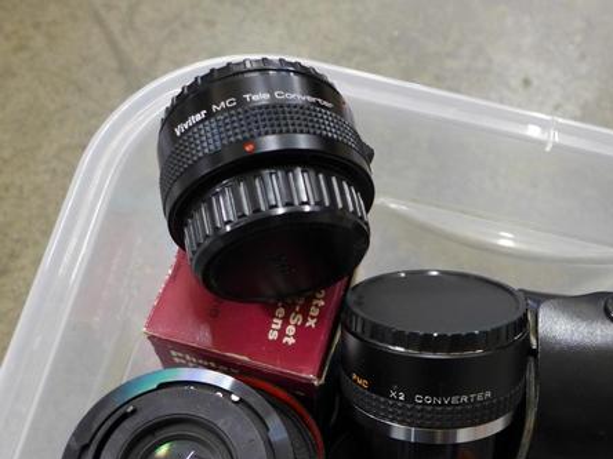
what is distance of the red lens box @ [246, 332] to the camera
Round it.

Approx. 38 centimeters

